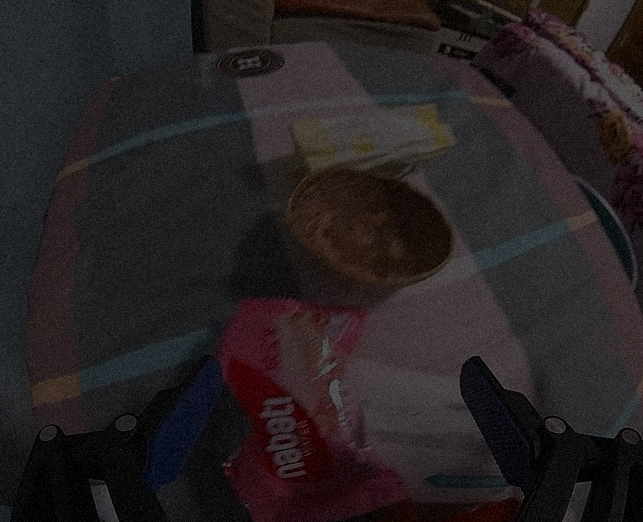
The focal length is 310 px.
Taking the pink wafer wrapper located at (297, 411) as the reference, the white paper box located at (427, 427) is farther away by 2.2 cm.
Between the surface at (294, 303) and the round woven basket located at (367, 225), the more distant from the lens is the round woven basket located at (367, 225).
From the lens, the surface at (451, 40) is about 115.2 cm away.
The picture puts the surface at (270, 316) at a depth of 13.6 cm.
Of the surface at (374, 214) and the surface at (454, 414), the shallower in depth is the surface at (454, 414).
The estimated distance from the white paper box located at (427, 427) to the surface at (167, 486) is 14.8 cm.
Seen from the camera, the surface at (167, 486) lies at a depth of 12.3 cm.
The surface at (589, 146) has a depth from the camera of 45.0 cm.
